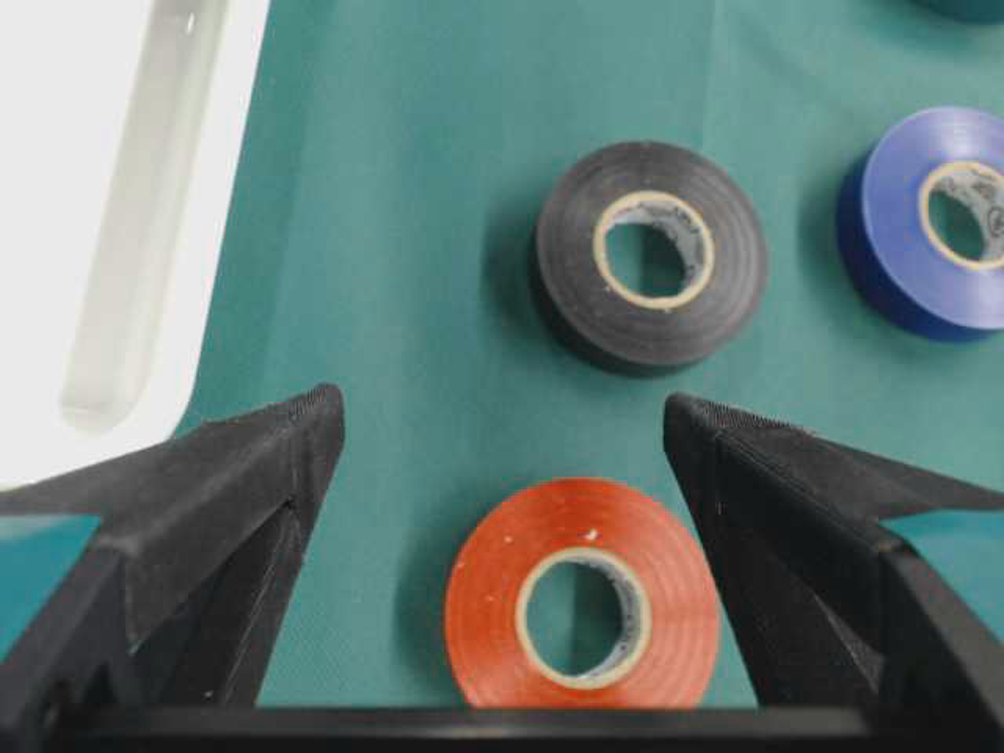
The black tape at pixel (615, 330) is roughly 6.9 centimeters across.
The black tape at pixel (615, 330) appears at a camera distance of 28.4 centimeters.
